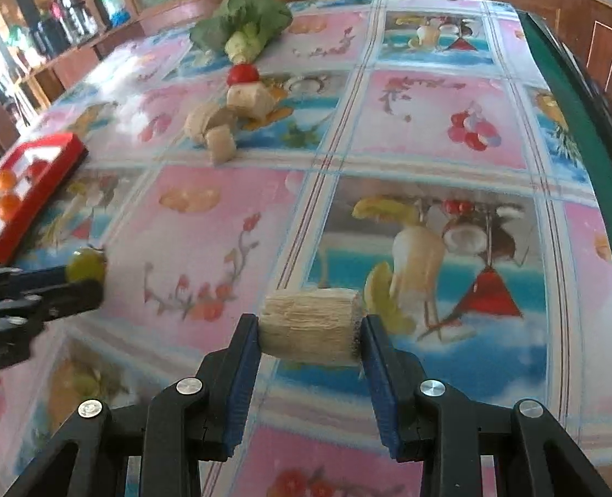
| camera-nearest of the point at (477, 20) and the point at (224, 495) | the point at (224, 495) |
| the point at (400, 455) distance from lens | 6.6 cm |
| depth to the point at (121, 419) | 6.8 cm |
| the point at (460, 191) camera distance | 18.1 cm |
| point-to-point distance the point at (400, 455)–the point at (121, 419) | 6.9 cm |
